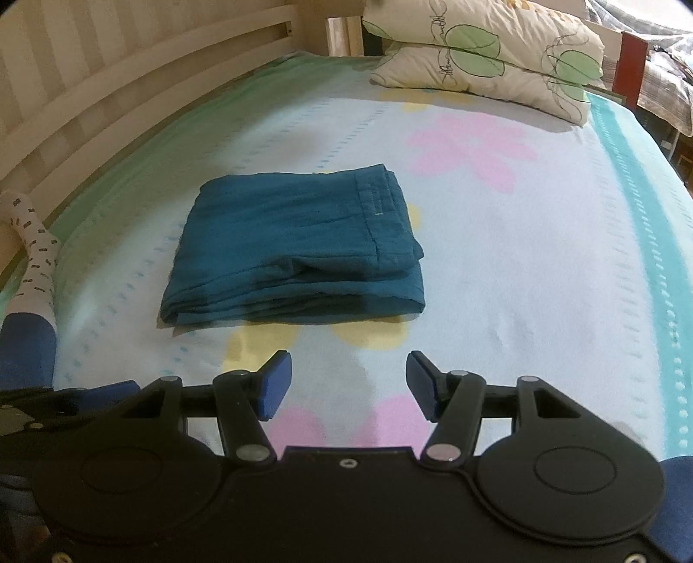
Need depth of the wooden slatted rail at 130,87 from the camera. Roughly 569 mm.
Looking at this photo, what's the depth of the pale flowered sheet at 520,282? About 285 mm from the camera.
Next, the distance between the pale flowered sheet at 520,282 and the wooden slatted rail at 130,87. They're about 947 mm apart.
Is the surface at 365,45 more in the foreground than the surface at 521,270? no
Would you say the surface at 247,46 or the surface at 175,344 is farther from the camera? The surface at 247,46 is more distant.
